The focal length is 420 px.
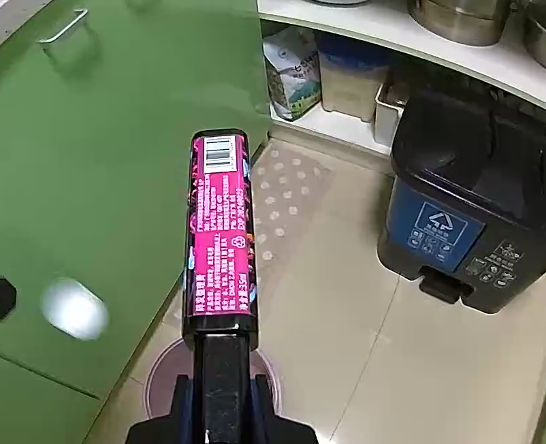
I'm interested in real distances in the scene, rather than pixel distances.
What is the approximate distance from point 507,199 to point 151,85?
599 mm

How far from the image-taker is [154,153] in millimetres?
678

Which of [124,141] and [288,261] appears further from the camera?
[288,261]

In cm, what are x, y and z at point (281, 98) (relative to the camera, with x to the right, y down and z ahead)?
(2.8, -32.6, 107.6)

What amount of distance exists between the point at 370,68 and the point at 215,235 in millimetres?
931

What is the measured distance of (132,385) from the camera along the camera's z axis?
842 millimetres

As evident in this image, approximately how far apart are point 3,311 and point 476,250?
0.790 meters

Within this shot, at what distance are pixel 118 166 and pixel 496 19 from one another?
31.90 inches

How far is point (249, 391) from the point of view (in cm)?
10.6

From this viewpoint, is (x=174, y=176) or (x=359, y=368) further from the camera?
(x=359, y=368)

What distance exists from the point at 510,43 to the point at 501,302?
593mm

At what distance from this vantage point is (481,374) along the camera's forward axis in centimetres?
83.1

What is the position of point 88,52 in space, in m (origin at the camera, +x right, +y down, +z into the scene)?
(-0.217, -0.218, 0.453)

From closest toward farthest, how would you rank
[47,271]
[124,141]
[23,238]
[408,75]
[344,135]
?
[23,238]
[47,271]
[124,141]
[408,75]
[344,135]

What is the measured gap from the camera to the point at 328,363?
868mm

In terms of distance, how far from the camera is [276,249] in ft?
3.357

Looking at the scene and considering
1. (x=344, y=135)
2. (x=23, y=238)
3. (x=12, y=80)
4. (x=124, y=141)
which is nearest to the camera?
(x=12, y=80)

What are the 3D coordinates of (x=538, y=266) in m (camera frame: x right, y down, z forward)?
(0.506, 0.062, 0.675)

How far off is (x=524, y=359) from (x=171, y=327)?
85.5 centimetres

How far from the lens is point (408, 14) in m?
0.847

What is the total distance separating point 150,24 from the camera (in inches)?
21.42

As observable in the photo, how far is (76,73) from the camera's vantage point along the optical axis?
0.449 meters

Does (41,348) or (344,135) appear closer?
(41,348)
